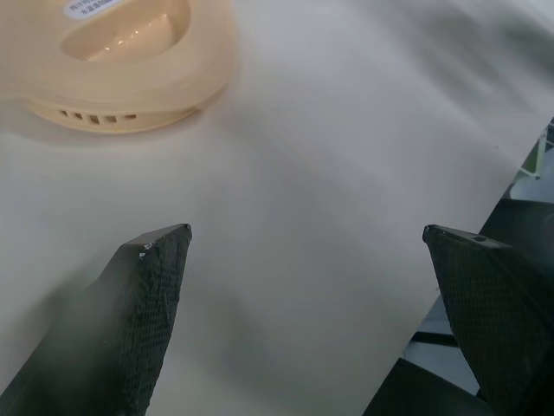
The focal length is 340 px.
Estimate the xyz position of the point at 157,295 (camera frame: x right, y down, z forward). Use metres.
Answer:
(-0.026, 0.018, 0.073)

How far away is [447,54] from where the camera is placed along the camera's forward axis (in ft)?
0.867

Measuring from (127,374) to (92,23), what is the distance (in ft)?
0.551

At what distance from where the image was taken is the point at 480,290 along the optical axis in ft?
0.241

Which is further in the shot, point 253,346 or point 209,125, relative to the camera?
point 209,125

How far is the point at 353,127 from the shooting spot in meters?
0.208

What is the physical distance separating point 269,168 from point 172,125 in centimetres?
5.4

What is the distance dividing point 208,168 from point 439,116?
0.164m

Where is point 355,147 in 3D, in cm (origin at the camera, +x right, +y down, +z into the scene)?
(4.6, -3.7, 20.2)

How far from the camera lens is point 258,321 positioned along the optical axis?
13.4 centimetres

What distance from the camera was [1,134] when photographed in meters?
0.148

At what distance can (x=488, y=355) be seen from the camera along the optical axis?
7.0 centimetres

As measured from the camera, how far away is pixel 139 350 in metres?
0.064

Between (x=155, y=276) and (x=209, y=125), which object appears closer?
(x=155, y=276)

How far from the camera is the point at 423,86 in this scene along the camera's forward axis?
0.241 metres

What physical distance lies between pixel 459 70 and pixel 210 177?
0.707 ft

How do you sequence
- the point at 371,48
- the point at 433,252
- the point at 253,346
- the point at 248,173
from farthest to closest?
1. the point at 371,48
2. the point at 248,173
3. the point at 253,346
4. the point at 433,252

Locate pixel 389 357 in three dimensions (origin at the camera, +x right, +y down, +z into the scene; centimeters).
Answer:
(4.9, 6.5, 14.9)

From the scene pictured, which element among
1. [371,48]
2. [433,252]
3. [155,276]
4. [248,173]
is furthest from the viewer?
[371,48]

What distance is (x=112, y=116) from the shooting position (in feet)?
0.511

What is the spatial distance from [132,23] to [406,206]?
17.9cm

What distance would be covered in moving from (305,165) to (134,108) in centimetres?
9.0
